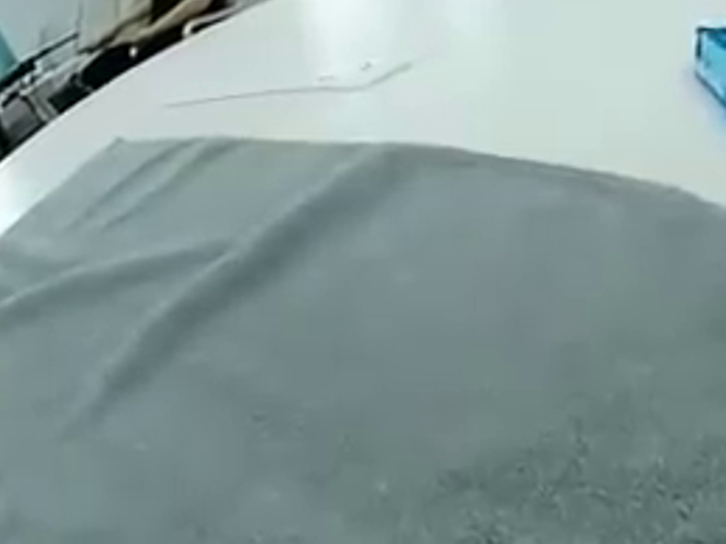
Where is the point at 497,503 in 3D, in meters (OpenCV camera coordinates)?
(0.032, 0.058, 0.137)

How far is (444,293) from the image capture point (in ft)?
0.695

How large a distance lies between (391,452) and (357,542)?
2.9 cm

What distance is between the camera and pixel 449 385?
0.574 feet

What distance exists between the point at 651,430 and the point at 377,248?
141 millimetres

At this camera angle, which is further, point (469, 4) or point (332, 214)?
point (469, 4)

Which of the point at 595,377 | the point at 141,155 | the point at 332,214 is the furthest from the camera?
the point at 141,155

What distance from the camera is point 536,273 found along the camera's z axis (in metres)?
0.207

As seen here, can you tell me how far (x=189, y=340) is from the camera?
0.228 metres

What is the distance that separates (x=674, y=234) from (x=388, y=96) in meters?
0.255

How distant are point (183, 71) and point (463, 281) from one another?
0.686 m

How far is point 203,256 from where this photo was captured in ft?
0.926

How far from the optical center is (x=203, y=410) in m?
0.194

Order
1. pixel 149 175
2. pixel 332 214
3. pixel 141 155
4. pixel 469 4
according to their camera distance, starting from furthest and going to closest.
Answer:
pixel 469 4 → pixel 141 155 → pixel 149 175 → pixel 332 214

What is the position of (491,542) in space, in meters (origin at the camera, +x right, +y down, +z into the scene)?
(0.029, 0.064, 0.128)

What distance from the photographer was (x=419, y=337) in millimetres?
196

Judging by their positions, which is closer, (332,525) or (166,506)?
(332,525)

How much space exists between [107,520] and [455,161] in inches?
8.85

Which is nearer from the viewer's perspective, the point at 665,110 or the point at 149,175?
the point at 665,110

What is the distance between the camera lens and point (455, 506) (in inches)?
5.53

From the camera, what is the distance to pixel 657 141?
0.913 feet

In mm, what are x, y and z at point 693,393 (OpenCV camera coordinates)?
(91, 32, 142)

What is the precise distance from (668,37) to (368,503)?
1.533ft
